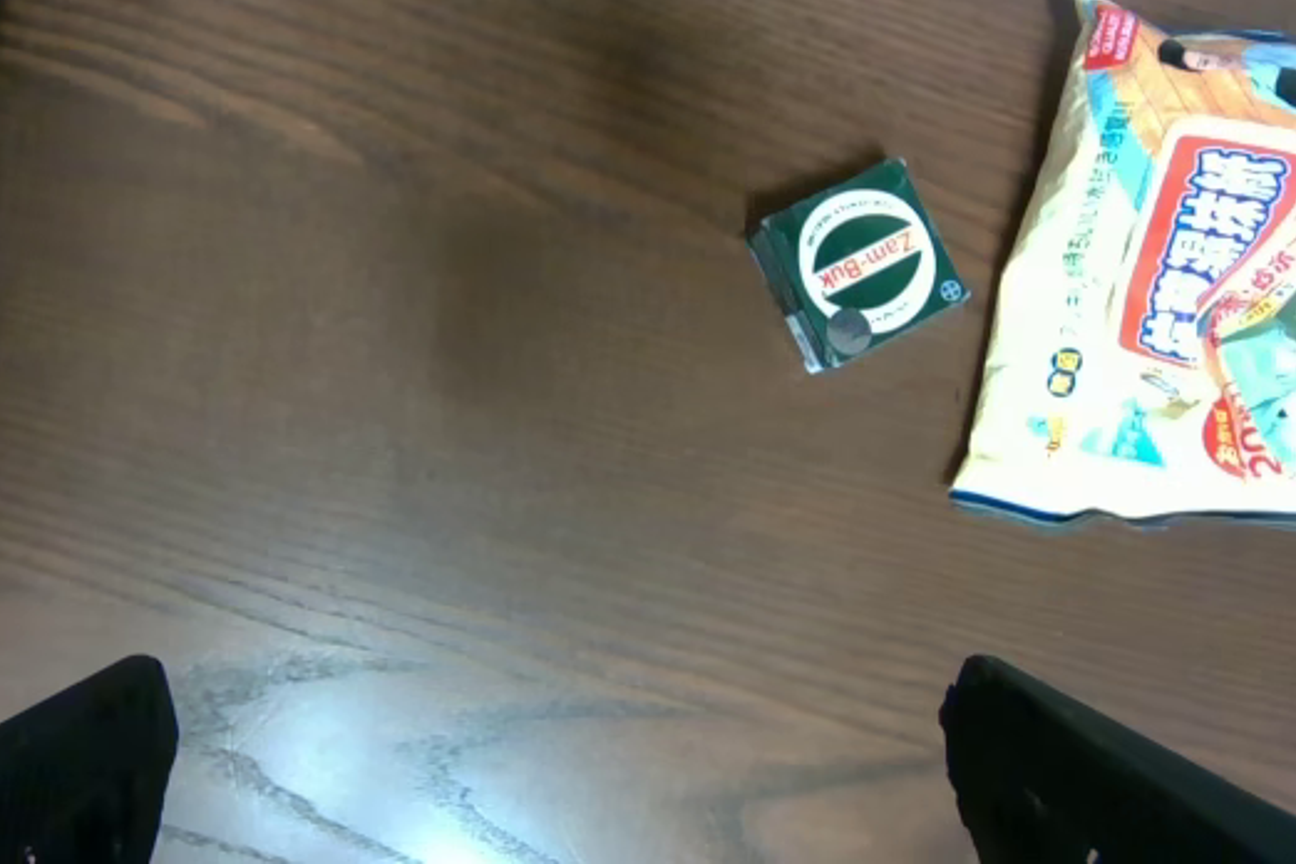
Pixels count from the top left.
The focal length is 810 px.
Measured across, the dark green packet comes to 64 millimetres.
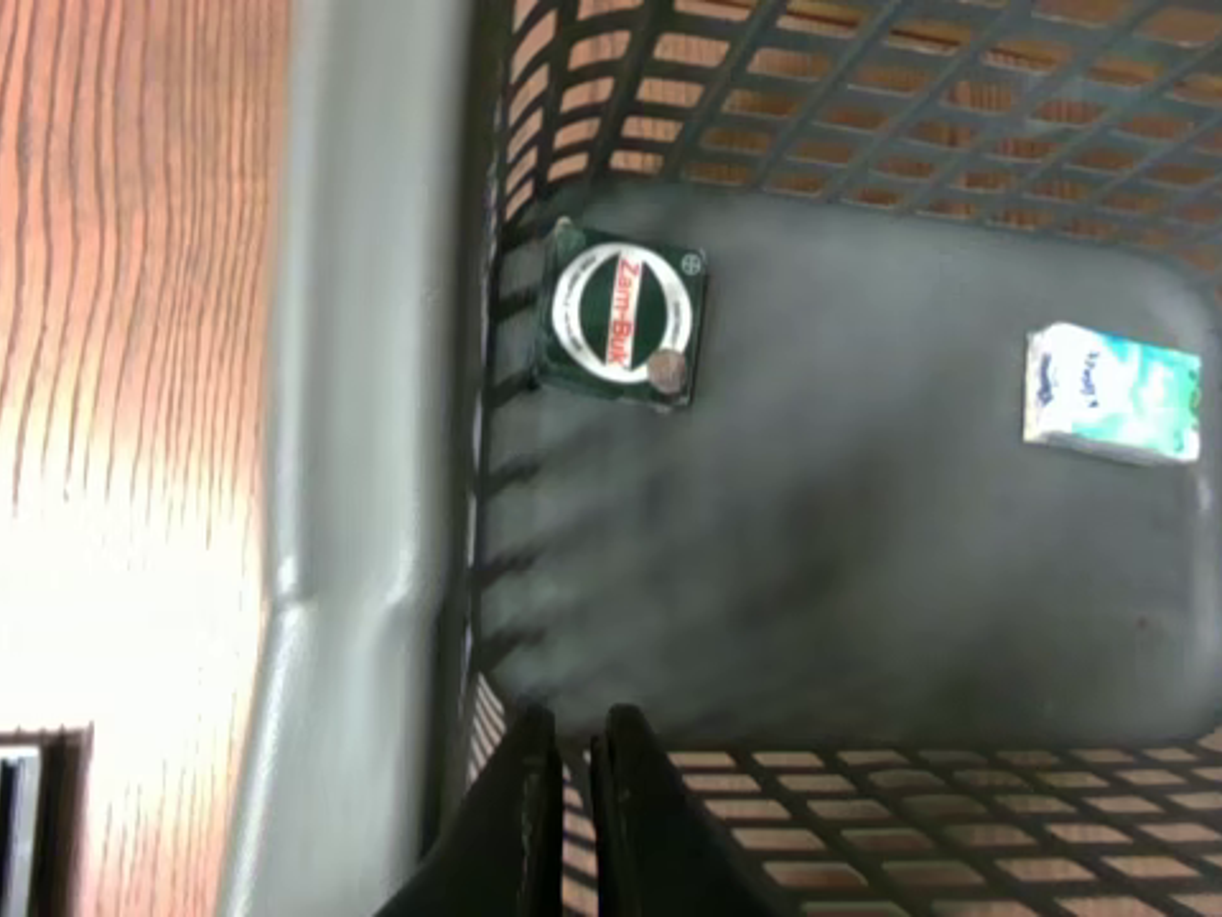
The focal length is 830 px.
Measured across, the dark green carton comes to 63 millimetres.
